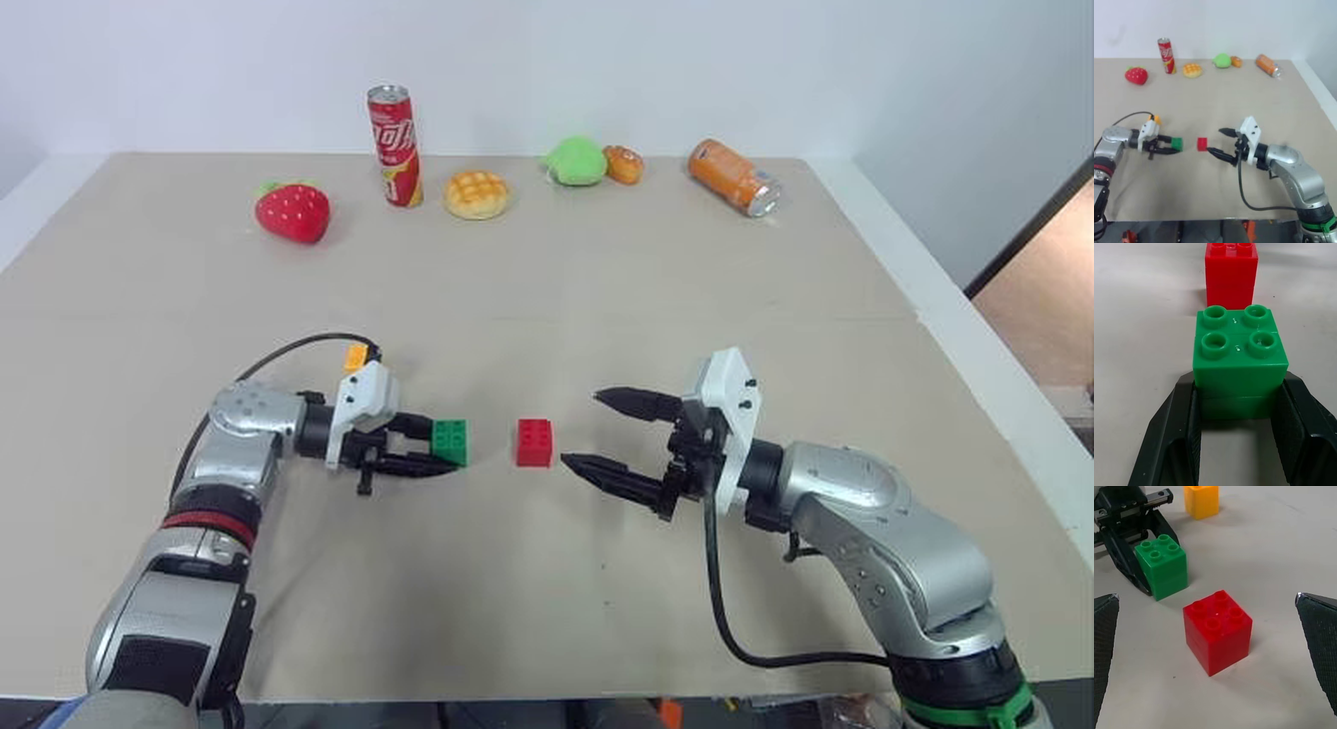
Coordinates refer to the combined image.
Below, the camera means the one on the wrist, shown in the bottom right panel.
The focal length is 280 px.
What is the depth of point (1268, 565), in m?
0.25
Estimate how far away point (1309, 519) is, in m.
0.30
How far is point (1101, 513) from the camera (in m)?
0.25
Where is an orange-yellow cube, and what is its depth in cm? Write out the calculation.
Position in the image: (1201, 495)
Edges: (1184, 496), (1218, 496)
Size in pixels = 1218 - 1184 = 34 px
Actual size ~ 4.0 cm
Distance = focal length * actual size / size in pixels = 280 * 4.0 / 34 = 32.9 cm
